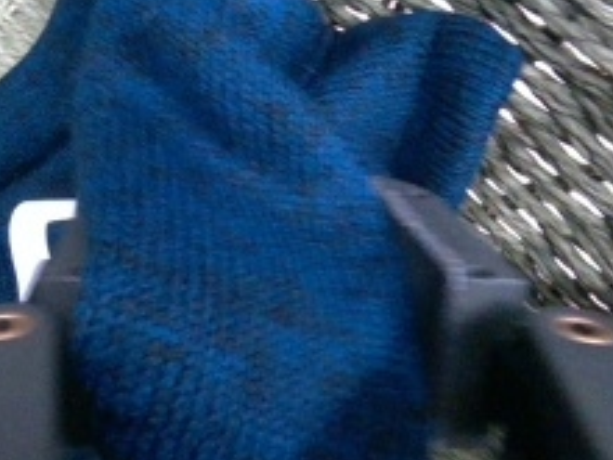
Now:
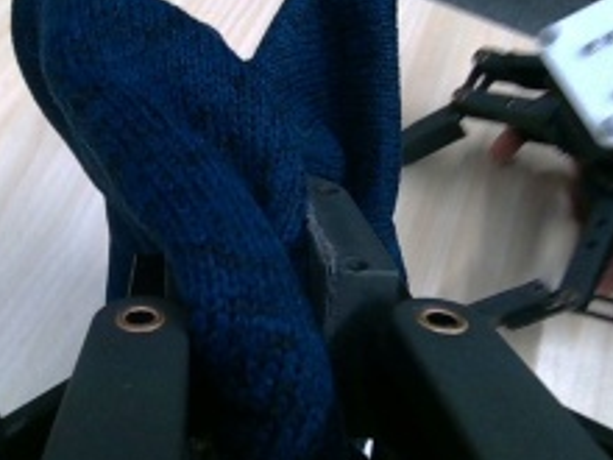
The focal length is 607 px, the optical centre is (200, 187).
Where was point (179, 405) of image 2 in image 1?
on the gripper
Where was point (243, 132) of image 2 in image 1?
moved
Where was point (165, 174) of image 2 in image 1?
moved
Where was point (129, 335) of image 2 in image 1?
on the gripper
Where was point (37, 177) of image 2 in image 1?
out of view
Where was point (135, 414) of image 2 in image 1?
on the gripper
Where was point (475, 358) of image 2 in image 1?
on the gripper
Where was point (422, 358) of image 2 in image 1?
on the gripper
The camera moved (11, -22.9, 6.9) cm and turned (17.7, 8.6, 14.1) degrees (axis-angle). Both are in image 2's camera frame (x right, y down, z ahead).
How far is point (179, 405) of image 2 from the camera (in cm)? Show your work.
Match in image 1: it moves with the camera, so can't triangulate
Depth by eye ~ 6.0 cm
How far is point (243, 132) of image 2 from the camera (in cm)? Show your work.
Match in image 1: it moved, so can't triangulate
Depth by eye ~ 9.6 cm
